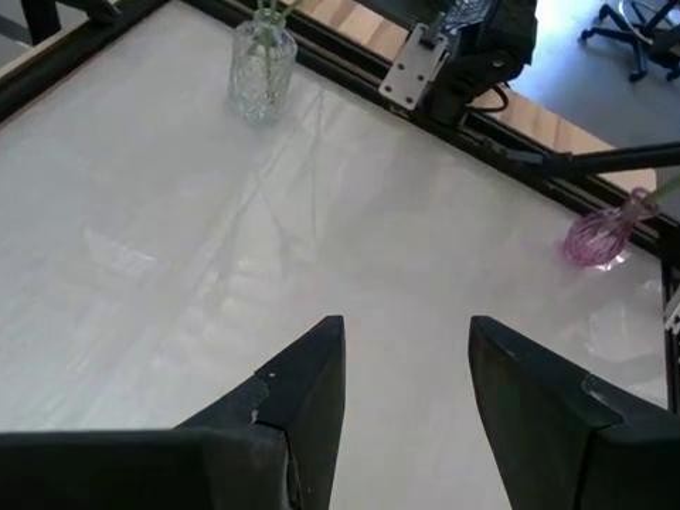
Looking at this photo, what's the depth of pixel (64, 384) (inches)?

About 13.3 in.

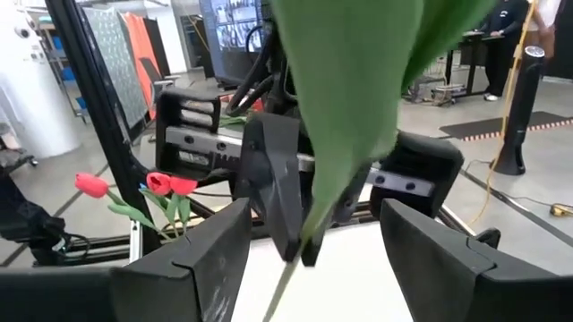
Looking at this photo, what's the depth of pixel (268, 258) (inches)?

About 26.7 in.

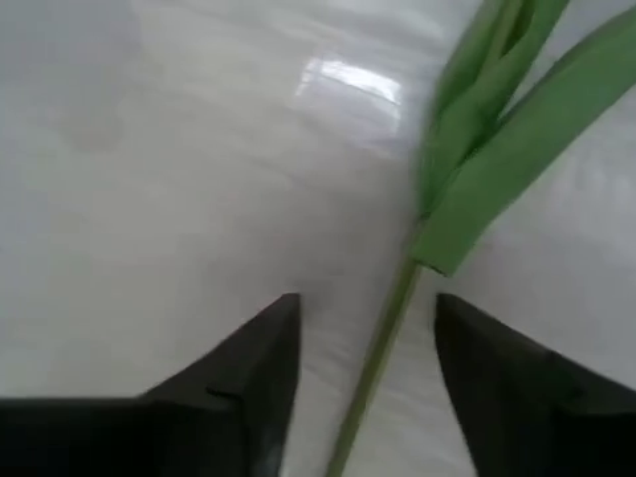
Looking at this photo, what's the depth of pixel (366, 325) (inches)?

About 4.3 in.

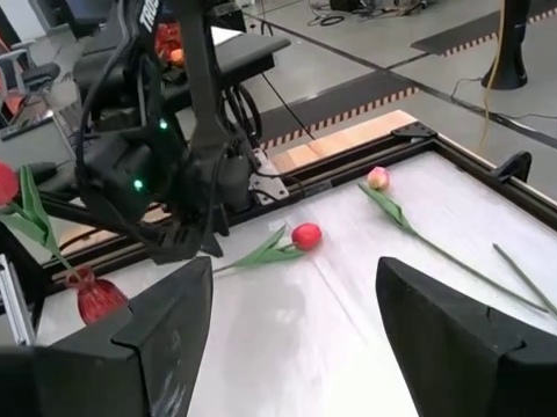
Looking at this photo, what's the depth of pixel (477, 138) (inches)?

About 91.9 in.

